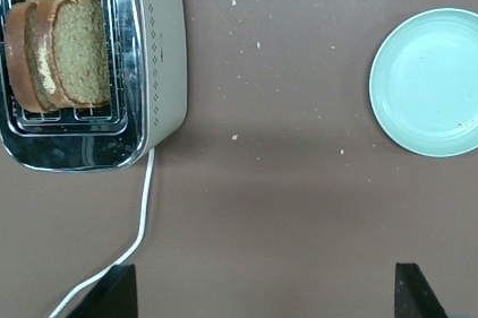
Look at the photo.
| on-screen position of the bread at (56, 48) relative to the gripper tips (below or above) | above |
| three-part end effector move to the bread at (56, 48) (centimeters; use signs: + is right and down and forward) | -19.8, -9.4, 22.4 |
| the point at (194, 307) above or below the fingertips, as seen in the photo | below |
